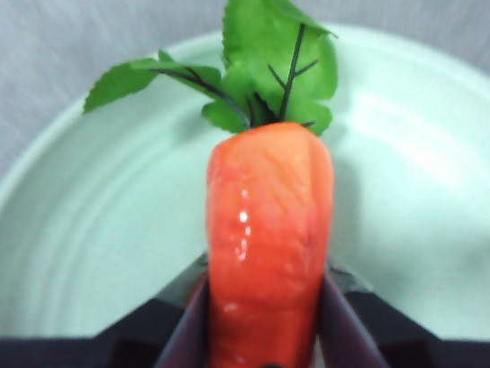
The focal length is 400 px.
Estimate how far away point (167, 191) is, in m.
0.162
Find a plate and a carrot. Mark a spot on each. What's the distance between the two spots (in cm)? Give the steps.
Plate: pixel (93, 222), depth ≈ 16.1 cm
Carrot: pixel (269, 177), depth ≈ 10.8 cm
Gap across the image ≈ 7.1 cm
Depth gap = 16.1 − 10.8 = 5.3 cm
Straight-line distance = √(gap across the image² + depth gap²) = √(7.1² + 5.3²) = 8.9 cm
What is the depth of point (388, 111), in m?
0.152
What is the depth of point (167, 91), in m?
0.171
